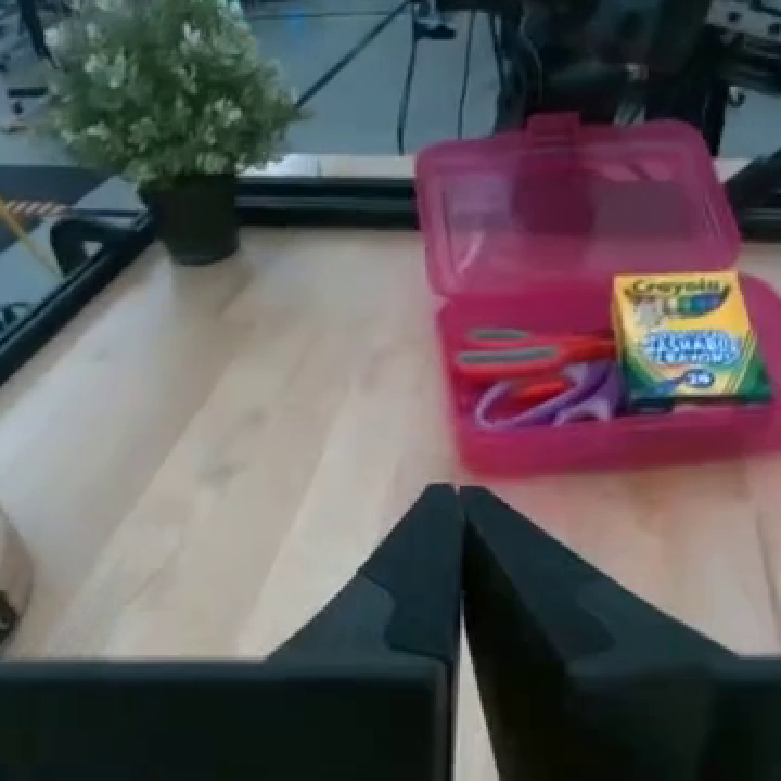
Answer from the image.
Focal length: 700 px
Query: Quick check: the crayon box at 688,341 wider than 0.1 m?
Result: No.
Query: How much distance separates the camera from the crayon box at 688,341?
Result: Somewhere near 15.3 in.
